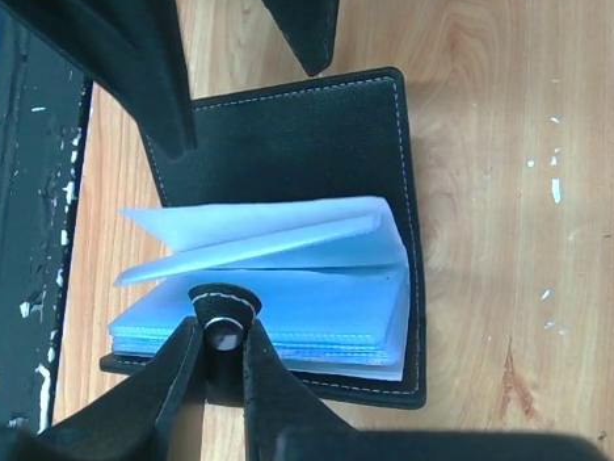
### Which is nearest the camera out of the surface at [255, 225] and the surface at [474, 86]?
surface at [255, 225]

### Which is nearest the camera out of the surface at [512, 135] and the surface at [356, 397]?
surface at [356, 397]

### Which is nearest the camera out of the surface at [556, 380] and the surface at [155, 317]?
surface at [155, 317]

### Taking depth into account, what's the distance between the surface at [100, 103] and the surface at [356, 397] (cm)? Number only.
19.8

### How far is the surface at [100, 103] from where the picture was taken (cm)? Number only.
27.6

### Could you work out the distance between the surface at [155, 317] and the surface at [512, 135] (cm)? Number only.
14.9

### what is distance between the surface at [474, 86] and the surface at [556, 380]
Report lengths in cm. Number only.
11.4

